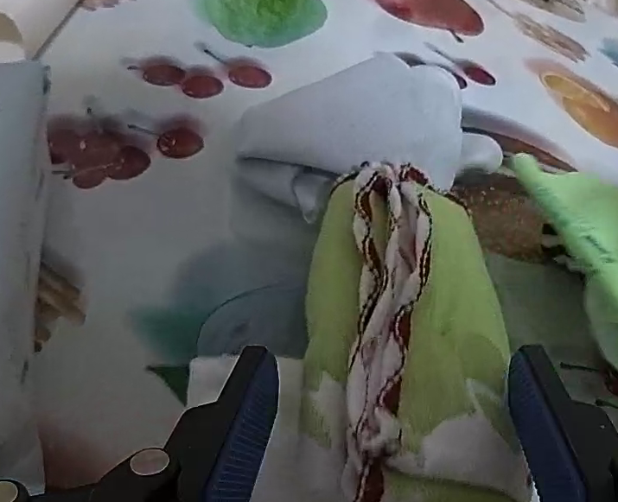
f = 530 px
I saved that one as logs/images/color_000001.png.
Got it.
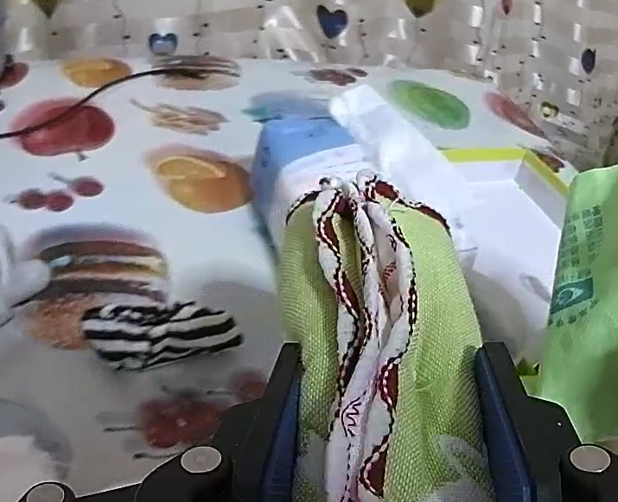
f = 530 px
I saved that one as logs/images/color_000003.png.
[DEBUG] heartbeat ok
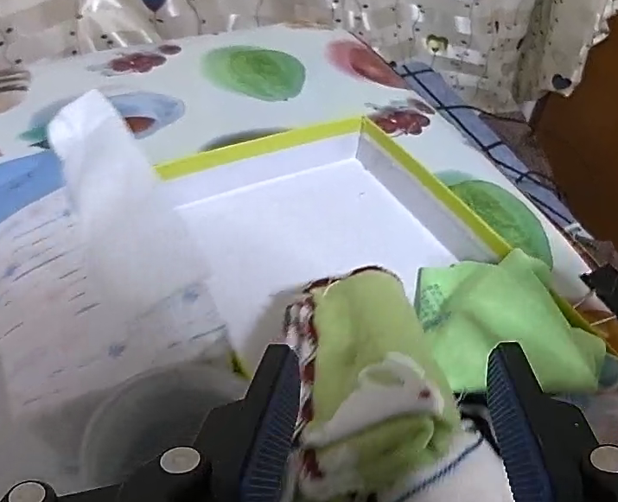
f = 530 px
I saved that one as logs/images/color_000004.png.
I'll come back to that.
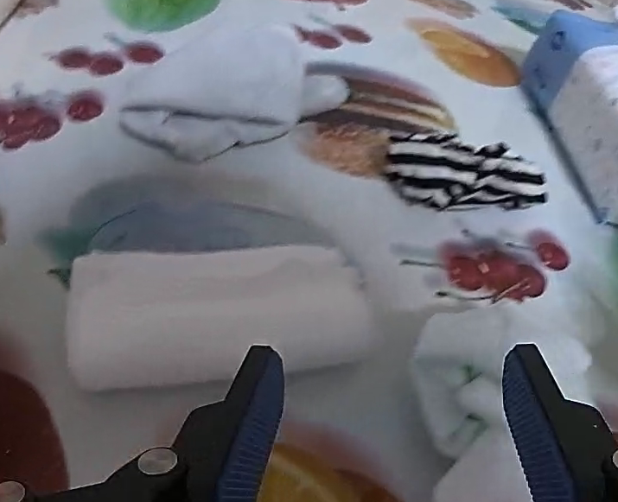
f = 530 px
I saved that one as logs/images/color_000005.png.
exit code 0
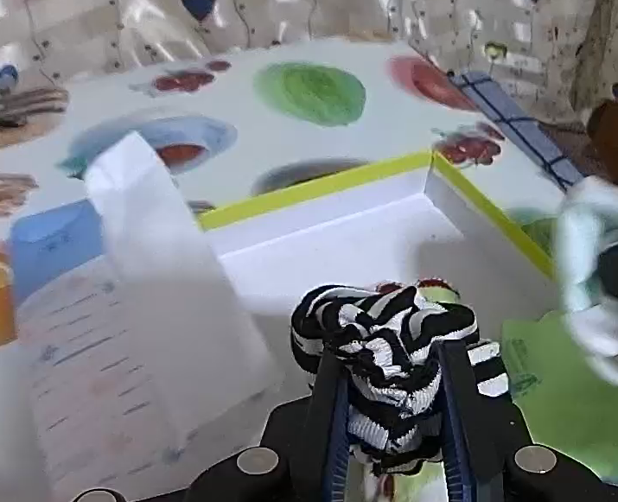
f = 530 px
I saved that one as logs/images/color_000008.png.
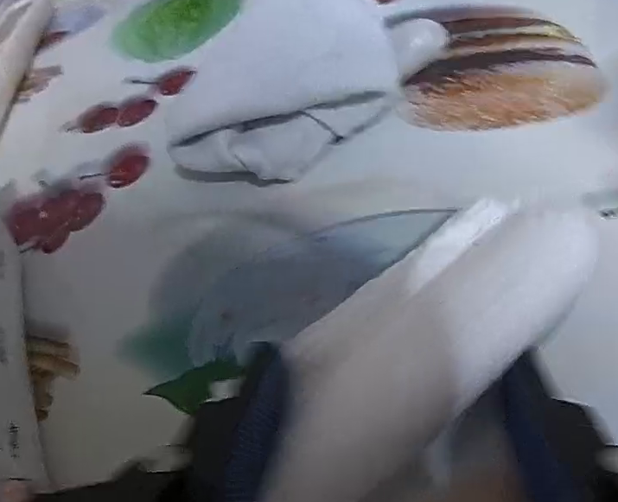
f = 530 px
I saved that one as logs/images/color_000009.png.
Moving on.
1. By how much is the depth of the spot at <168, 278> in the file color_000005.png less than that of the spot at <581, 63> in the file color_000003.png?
619mm
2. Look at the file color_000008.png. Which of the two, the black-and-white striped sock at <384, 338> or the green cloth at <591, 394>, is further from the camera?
the green cloth
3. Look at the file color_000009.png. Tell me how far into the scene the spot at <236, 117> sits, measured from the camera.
165mm
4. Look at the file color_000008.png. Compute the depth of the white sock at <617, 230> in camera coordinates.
157mm
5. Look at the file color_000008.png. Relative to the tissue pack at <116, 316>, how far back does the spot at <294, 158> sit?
183mm
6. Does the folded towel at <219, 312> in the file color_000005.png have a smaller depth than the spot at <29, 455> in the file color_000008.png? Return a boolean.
true
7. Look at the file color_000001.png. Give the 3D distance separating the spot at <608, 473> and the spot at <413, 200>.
92mm
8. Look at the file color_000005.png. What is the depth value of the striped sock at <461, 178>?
218mm
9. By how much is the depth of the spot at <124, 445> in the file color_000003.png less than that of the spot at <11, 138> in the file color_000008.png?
136mm
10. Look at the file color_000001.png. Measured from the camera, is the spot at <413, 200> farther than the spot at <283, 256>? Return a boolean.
false
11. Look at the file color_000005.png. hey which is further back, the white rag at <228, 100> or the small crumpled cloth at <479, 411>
the white rag
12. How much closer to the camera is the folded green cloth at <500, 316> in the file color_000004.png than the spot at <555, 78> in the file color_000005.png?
59mm
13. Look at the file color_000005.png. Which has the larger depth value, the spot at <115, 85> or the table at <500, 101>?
the table at <500, 101>
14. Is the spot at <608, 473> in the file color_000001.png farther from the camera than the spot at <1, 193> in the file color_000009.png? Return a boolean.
false
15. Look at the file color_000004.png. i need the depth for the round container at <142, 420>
162mm
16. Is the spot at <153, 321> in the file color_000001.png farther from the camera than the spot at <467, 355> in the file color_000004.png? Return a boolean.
false
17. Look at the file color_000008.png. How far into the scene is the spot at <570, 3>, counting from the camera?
706mm
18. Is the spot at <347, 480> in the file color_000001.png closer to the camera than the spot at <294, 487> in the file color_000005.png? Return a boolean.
true
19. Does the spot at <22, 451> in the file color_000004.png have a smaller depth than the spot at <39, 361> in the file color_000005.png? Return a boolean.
false
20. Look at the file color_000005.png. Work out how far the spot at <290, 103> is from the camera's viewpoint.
228mm
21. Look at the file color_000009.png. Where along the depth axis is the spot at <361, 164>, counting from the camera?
178mm
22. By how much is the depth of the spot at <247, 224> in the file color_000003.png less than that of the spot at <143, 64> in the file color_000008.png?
213mm
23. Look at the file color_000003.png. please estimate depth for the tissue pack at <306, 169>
296mm
